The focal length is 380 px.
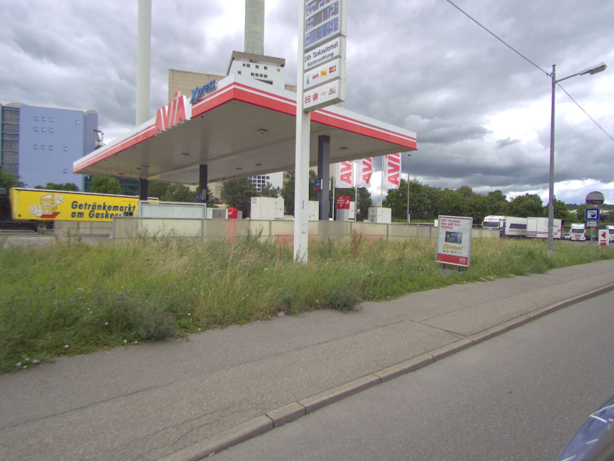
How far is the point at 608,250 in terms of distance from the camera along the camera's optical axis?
20127 mm

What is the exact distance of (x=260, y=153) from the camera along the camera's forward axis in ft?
67.3

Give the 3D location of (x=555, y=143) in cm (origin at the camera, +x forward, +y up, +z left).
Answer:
(1628, 350, -1039)

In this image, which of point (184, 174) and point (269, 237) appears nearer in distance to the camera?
point (269, 237)

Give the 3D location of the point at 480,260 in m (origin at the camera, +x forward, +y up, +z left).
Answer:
(11.53, -0.84, -5.14)

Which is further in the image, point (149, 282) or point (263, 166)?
point (263, 166)

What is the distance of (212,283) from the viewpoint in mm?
6190

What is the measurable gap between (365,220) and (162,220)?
967cm

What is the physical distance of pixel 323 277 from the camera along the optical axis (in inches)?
257

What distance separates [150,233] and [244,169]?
17.1 m

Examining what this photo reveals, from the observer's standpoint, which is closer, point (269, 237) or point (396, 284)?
point (396, 284)

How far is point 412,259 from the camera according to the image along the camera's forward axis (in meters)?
9.27

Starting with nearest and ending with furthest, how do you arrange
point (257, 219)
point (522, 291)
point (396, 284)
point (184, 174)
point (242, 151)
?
point (396, 284) < point (522, 291) < point (257, 219) < point (242, 151) < point (184, 174)

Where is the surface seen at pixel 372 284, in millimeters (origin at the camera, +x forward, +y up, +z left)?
(7423, -990, -1266)

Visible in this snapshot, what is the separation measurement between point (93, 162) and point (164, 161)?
467cm

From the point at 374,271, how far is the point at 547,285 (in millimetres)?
5290

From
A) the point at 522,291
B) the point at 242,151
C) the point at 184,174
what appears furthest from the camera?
the point at 184,174

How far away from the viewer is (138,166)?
2579 centimetres

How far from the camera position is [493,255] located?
1333 cm

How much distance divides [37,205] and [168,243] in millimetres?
35143

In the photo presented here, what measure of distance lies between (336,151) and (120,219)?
1279 centimetres

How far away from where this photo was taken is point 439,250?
1077 cm

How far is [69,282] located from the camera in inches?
198
